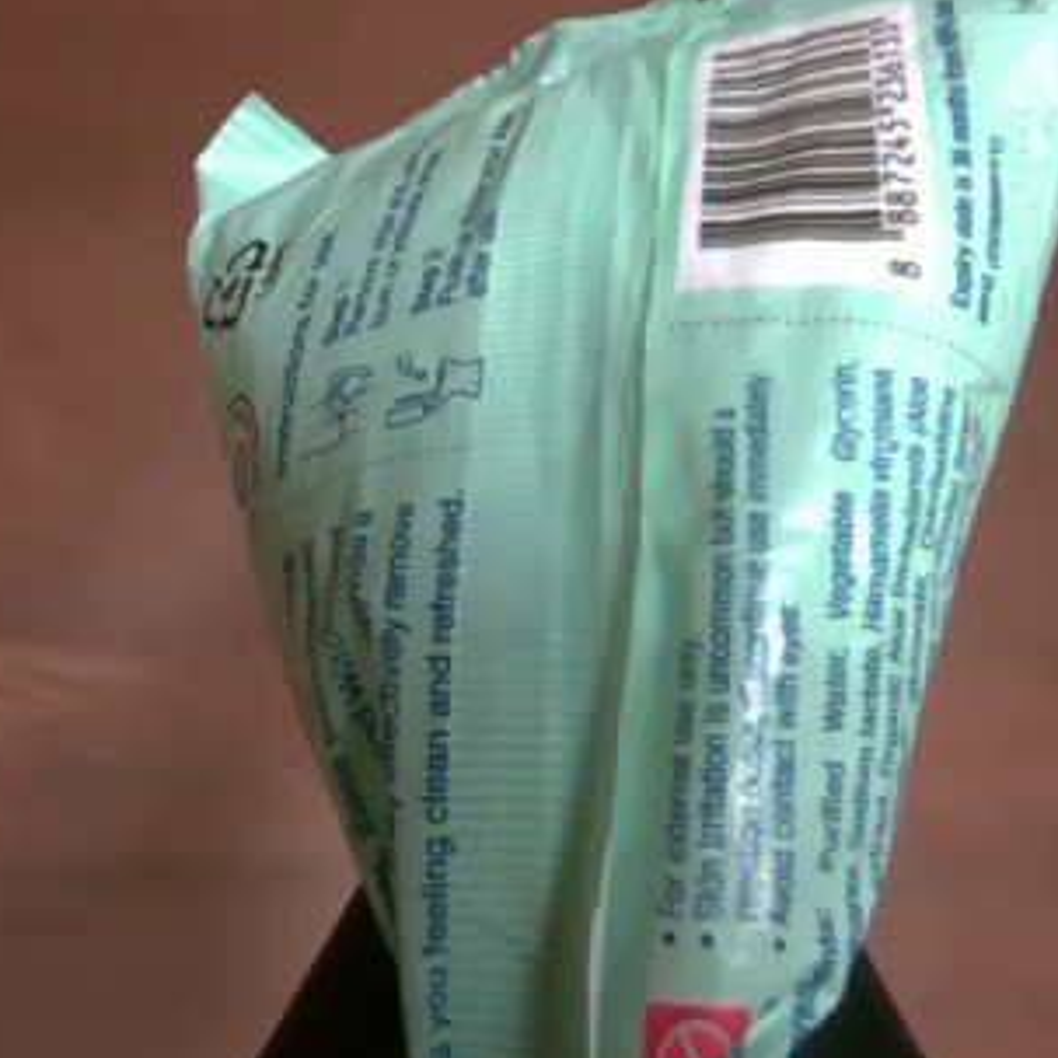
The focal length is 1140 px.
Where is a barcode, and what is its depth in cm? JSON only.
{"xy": [808, 176], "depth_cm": 7.7}
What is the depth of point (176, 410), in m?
0.428
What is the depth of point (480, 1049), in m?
0.064
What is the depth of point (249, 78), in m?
0.469
